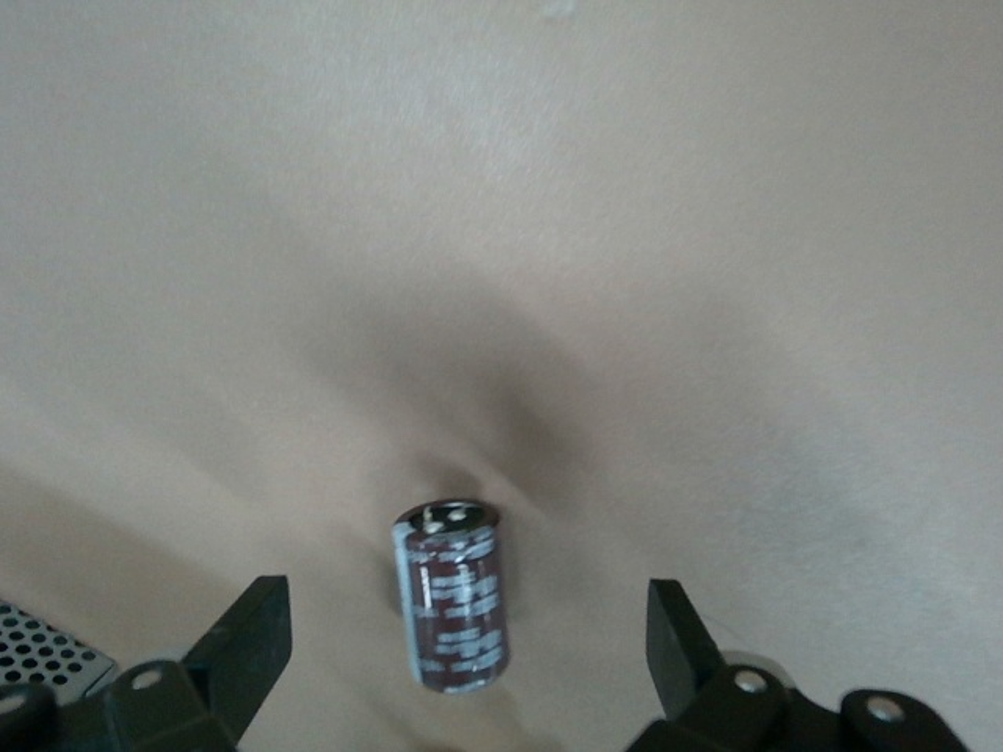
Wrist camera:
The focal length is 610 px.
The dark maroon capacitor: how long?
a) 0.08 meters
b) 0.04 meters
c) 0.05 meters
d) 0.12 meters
c
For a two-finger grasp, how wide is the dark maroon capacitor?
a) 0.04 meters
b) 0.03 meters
b
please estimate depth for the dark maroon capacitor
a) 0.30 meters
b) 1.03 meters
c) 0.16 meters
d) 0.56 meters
c
